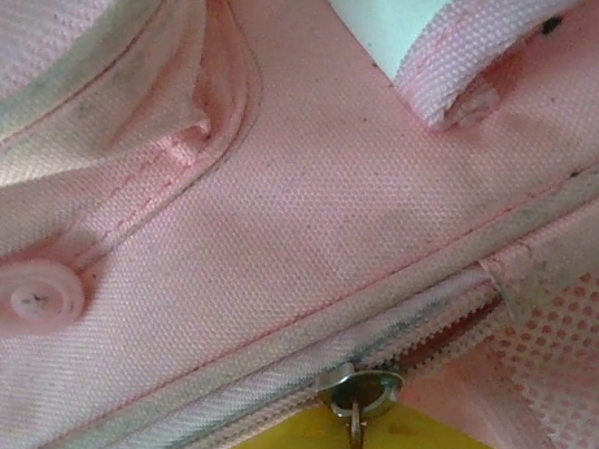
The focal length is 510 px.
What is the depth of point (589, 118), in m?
0.078
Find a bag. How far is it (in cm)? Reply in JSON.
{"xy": [195, 208], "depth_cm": 9.0}
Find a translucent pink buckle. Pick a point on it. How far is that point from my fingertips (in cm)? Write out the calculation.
Where the fingertips would meet: pixel (354, 432), depth ≈ 9.3 cm
Translucent pink buckle: pixel (30, 296), depth ≈ 9.2 cm
Forward = object depth - fingertip depth = 9.2 - 9.3 = -0.1 cm
Right of the fingertips ≈ -5.9 cm
Down from the fingertips ≈ -2.5 cm
Distance = √(forward² + right² + down²) = √((-0.1)² + (-5.9)² + (-2.5)²) = 6.4 cm
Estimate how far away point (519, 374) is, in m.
0.092
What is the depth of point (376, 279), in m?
0.080
